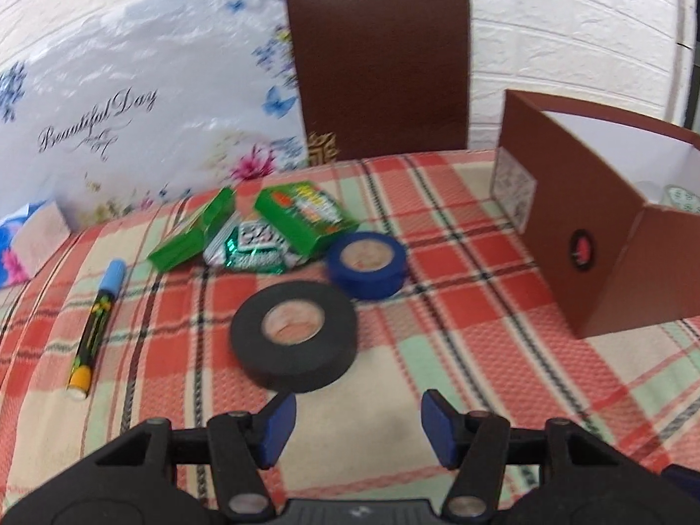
Which half of a mirrored copy of this photo contains the part of the red checked cloth at pixel column 476, row 328, left or right?
left
Suppose someone pokes the red checked cloth at pixel column 476, row 328 so it slides left in the picture; does it go away from the centre or toward the centre of the frame?
toward the centre
